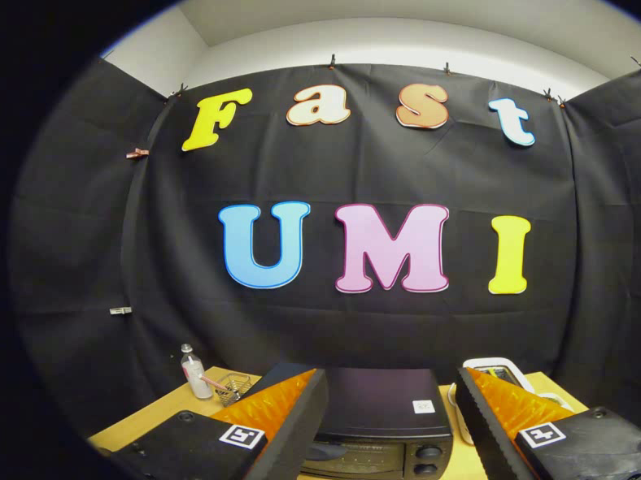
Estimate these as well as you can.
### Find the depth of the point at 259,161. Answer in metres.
0.900 m

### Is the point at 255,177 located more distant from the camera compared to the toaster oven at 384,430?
Yes

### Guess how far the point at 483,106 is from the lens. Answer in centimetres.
78.4 cm

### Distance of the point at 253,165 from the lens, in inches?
35.5 in

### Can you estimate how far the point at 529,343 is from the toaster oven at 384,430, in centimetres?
79.6 cm

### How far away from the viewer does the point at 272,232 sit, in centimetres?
86.5 cm

